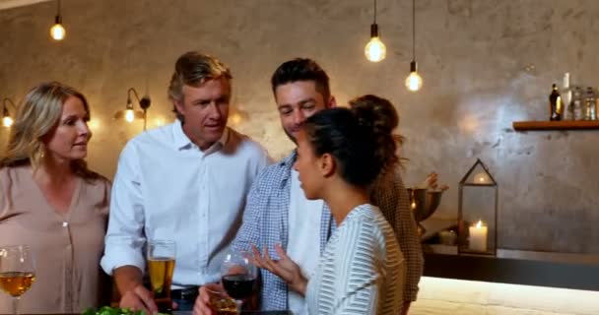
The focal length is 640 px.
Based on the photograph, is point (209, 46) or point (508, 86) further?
point (209, 46)

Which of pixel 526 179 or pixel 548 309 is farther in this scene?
pixel 526 179

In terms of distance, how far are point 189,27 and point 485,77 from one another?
9.72 feet

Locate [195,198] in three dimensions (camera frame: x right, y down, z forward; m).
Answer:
(-0.37, 0.15, 2.28)

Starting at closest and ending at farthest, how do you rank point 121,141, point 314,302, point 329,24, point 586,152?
point 314,302 → point 586,152 → point 329,24 → point 121,141

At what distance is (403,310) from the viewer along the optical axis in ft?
6.86

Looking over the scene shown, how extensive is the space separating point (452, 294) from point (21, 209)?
2060 millimetres

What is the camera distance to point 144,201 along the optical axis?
2281 millimetres

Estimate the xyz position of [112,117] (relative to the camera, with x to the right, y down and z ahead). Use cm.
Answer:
(-198, -42, 679)

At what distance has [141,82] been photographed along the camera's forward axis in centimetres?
657

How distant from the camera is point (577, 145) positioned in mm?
4527

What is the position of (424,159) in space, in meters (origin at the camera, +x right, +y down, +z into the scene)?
(0.99, 0.02, 5.08)

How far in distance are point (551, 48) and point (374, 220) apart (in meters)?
3.67

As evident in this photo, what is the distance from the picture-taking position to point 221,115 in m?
2.14

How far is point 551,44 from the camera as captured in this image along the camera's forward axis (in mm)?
4598

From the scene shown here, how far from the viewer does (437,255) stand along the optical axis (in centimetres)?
311

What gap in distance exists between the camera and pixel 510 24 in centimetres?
472

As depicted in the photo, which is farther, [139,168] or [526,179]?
[526,179]

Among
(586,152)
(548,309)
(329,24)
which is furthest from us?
(329,24)

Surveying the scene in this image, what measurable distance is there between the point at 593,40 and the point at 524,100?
0.61 m

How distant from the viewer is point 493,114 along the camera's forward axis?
15.7 ft

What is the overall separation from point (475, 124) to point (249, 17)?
2346 mm

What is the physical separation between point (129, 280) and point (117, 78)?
197 inches
